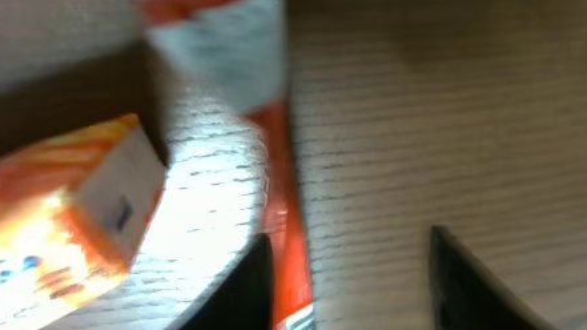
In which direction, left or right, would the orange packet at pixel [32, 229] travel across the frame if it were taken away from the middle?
Left

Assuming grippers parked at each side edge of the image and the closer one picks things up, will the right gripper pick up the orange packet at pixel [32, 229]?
No

